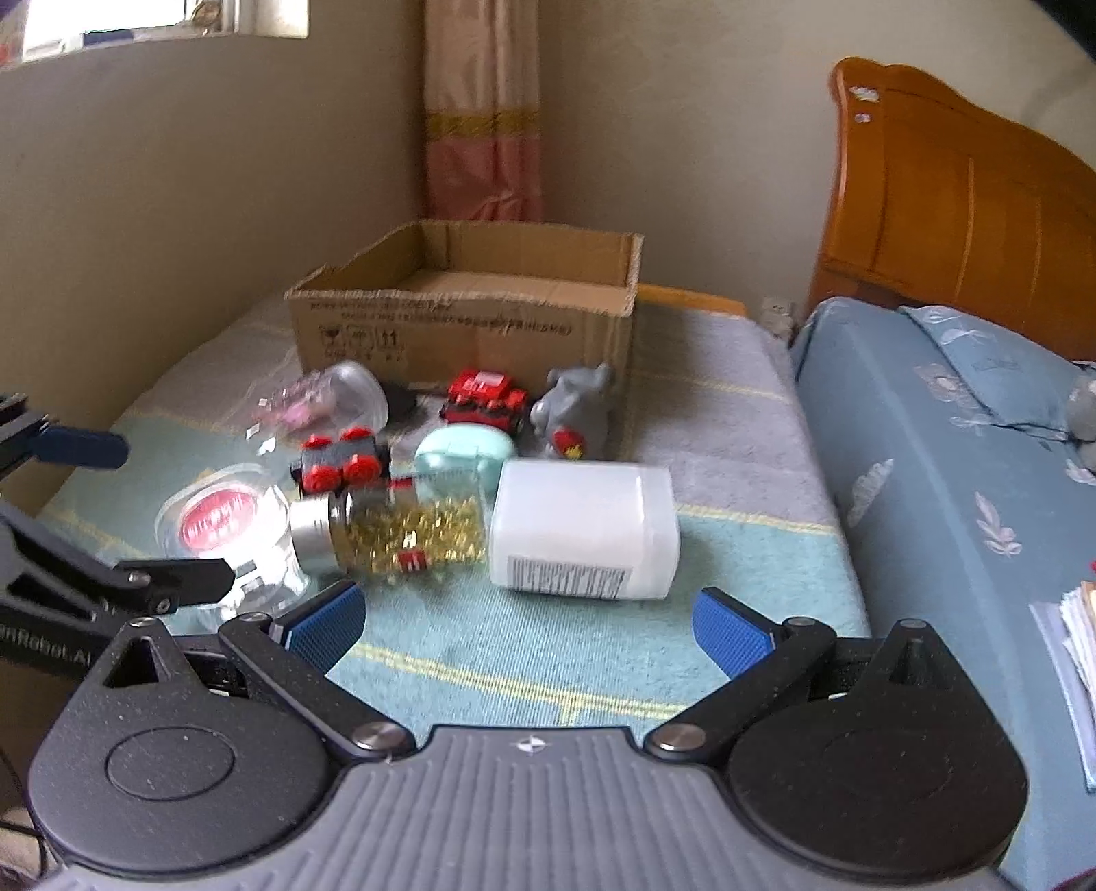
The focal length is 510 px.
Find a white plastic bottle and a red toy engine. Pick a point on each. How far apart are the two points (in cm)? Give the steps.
White plastic bottle: at (573, 527), depth: about 22.2 cm
Red toy engine: at (481, 397), depth: about 32.1 cm
Difference across the image: about 8.6 cm
Depth difference = 32.1 - 22.2 = 9.9 cm
Total distance = sqrt(difference across the image^2 + depth difference^2) = sqrt(8.6^2 + 9.9^2) = 13.1 cm
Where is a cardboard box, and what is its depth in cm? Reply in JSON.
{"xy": [436, 301], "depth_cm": 31.8}
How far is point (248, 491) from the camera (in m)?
0.230
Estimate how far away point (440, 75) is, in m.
0.744
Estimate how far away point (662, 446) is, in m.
0.330
